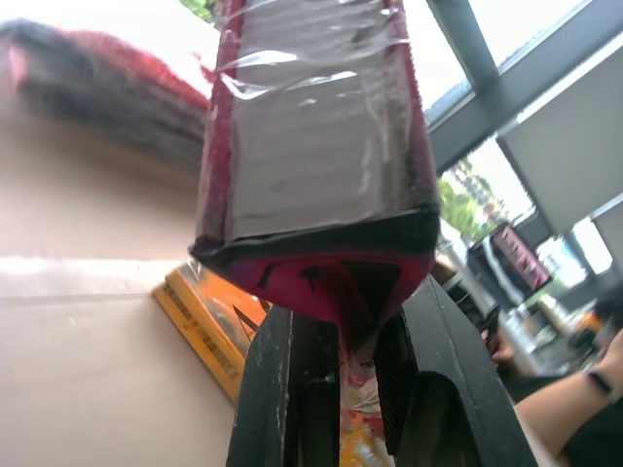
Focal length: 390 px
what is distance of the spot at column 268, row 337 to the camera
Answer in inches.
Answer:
Roughly 2.7in.
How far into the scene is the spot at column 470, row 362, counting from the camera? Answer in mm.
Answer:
Close to 61mm.
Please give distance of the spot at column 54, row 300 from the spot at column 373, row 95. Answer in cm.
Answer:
About 17.2cm.
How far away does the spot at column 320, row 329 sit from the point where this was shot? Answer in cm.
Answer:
Approximately 6.8cm.
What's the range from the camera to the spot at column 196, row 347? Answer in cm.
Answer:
20.5cm or so.
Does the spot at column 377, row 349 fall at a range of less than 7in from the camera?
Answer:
yes
